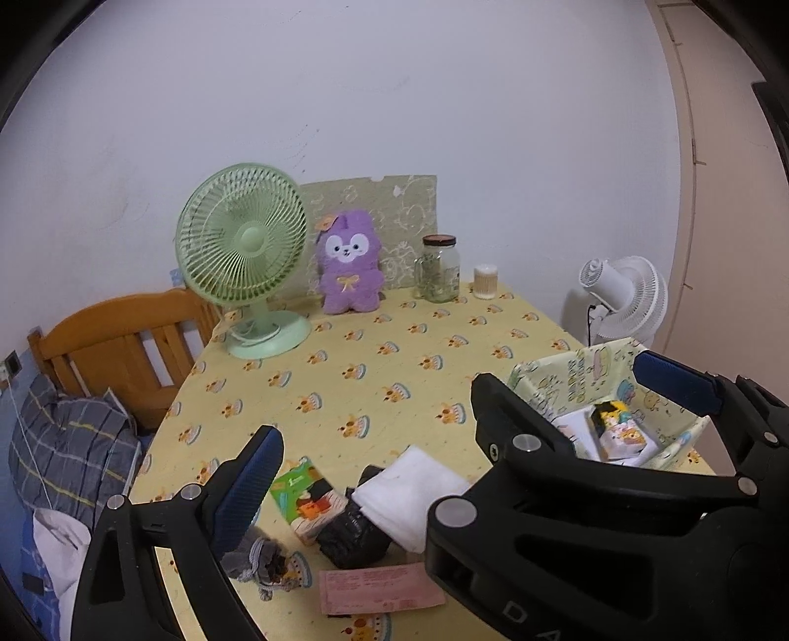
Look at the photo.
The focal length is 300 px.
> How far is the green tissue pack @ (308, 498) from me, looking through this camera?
23.7 cm
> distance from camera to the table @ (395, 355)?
47.9 cm
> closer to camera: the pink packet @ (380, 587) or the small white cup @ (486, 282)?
The pink packet
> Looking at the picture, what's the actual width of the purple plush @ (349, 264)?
12.8 cm
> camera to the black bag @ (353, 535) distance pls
20.2 cm
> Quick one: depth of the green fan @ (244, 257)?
37.0 cm
